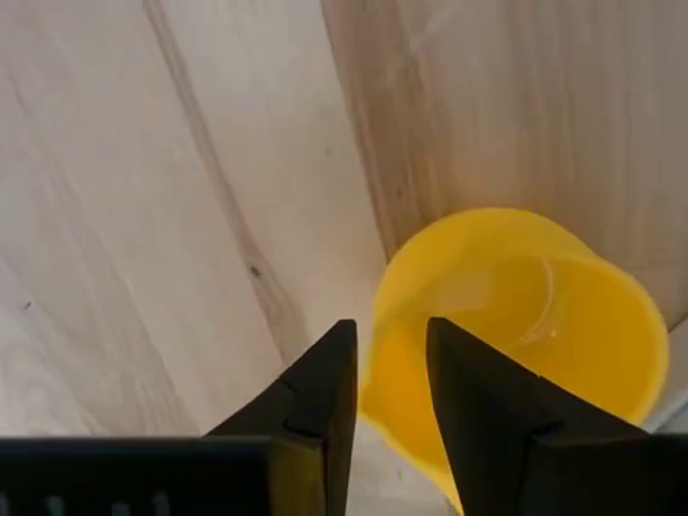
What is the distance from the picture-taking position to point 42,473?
0.04 m

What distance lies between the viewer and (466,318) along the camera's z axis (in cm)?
15.1

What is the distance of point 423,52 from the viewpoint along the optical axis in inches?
5.23

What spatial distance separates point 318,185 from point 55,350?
0.407 feet

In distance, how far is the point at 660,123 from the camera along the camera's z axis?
0.14 m

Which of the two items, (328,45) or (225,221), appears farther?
(225,221)

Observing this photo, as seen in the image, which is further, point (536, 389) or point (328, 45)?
point (328, 45)

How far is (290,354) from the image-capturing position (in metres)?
0.18

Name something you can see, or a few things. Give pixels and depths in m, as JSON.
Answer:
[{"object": "yellow cup", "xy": [519, 344], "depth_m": 0.149}]

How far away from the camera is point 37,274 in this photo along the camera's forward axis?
16.8 cm

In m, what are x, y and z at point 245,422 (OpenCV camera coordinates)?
(-0.013, 0.022, 0.061)

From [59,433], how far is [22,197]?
4.16 inches

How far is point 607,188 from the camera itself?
0.479 feet

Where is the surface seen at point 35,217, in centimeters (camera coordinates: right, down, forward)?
(-10.5, -1.4, 15.9)

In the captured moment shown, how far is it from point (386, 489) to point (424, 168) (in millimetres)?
143

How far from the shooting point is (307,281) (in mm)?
164

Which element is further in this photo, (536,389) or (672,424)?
(672,424)

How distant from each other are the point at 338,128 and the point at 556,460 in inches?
4.48
